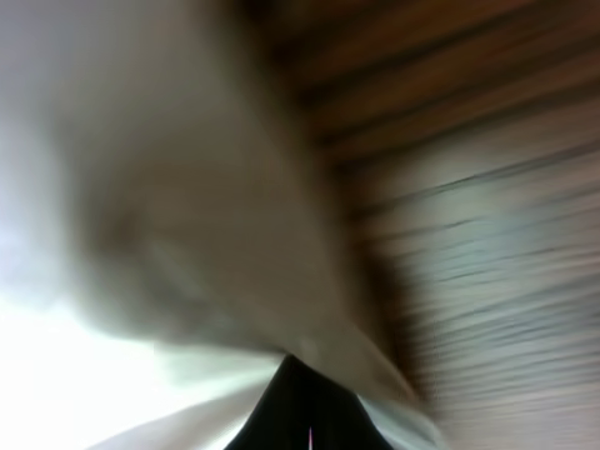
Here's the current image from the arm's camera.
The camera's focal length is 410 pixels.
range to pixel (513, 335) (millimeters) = 83
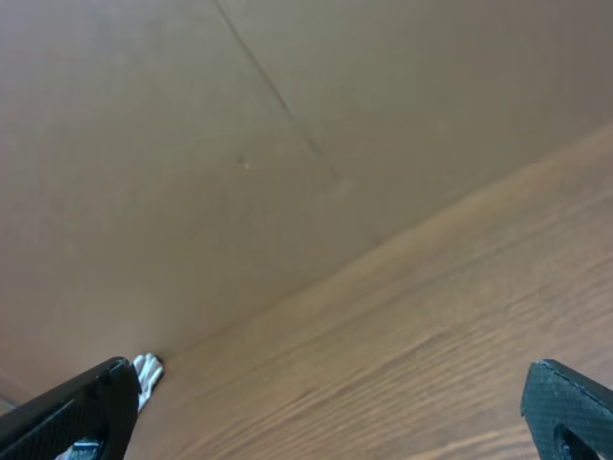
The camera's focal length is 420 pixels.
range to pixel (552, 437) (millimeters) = 82
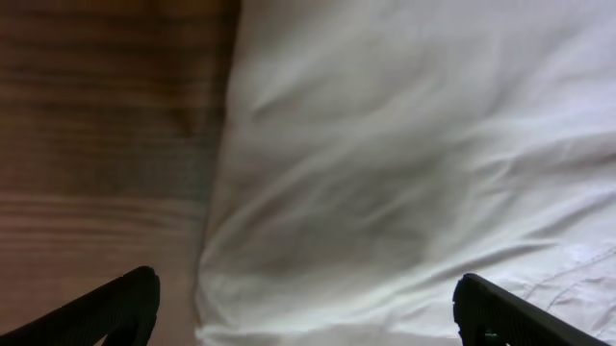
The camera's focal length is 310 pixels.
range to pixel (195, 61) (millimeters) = 107
